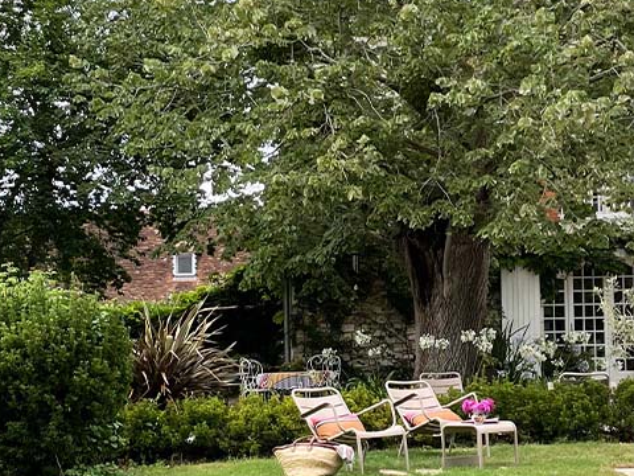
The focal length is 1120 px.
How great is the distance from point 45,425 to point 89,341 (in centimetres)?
71

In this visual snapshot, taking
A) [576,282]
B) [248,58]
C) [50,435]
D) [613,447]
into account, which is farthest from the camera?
[576,282]

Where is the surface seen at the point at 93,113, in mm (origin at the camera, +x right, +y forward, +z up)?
(-3117, 15857, 1740)

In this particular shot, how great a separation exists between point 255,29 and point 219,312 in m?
7.44

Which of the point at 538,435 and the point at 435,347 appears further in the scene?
the point at 435,347

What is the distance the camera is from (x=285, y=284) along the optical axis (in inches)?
658

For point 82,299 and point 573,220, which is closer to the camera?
point 82,299

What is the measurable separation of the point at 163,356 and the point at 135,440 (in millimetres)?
1748

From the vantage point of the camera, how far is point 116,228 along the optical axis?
1755cm

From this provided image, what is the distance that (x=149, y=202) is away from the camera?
1674cm

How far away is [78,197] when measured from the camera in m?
17.1

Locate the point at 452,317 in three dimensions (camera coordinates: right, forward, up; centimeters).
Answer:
(159, 1308, -94)

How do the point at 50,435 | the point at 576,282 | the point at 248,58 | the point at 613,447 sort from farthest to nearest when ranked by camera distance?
the point at 576,282 > the point at 248,58 > the point at 613,447 > the point at 50,435

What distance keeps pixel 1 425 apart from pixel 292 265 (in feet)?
22.3

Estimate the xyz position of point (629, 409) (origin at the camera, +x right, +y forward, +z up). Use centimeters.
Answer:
(305, 1078, -167)

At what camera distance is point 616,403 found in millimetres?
10838

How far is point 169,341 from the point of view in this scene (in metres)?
11.8

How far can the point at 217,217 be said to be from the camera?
1345 cm

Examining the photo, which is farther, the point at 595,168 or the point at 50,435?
the point at 595,168

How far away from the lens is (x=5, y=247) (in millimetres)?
17042

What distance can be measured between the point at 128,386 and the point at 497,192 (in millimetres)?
3949

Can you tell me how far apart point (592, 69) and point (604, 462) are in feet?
13.8

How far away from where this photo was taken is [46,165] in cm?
1689
